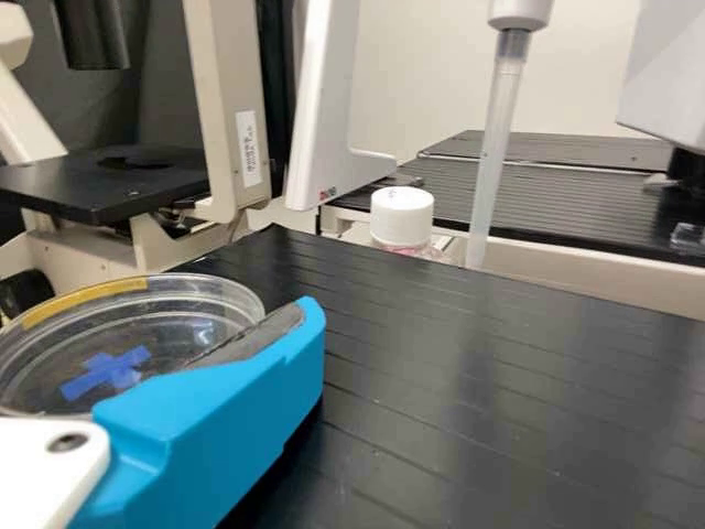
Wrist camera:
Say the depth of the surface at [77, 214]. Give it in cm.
27.1 cm
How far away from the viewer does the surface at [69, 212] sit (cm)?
27.5 cm
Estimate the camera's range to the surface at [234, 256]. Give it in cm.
25.4 cm
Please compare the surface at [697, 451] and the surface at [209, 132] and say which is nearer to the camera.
the surface at [697, 451]
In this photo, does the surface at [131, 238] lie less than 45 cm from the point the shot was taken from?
yes
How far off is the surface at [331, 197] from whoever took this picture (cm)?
33.3 cm
